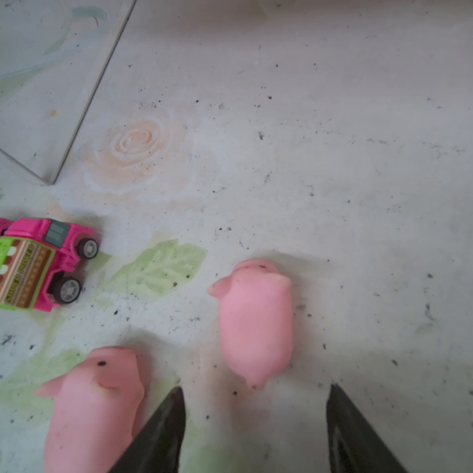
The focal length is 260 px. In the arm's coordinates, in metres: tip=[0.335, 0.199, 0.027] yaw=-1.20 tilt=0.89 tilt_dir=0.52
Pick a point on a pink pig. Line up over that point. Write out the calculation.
Pink pig: at (98, 395)
Spot straight below the gripper: (261, 396)
Error right in the picture ≈ -0.060 m
Error up in the picture ≈ 0.003 m
Picture right, in the arm's axes = (cos(yaw), sin(yaw)) = (cos(-1.20), sin(-1.20)) = (0.362, -0.932)
Picture up, in the arm's axes = (-sin(yaw), cos(yaw)) = (0.932, 0.362)
Move = error right × picture right + error up × picture up = -0.060 × (0.362, -0.932) + 0.003 × (0.932, 0.362) = (-0.019, 0.057) m
Goal = tip + move = (0.335, 0.199) + (-0.019, 0.057) = (0.316, 0.256) m
Length of the move = √((-0.019)² + 0.057²) = 0.060 m
Lined up already (within 0.02 m)? 0.060 ≥ 0.02, so no
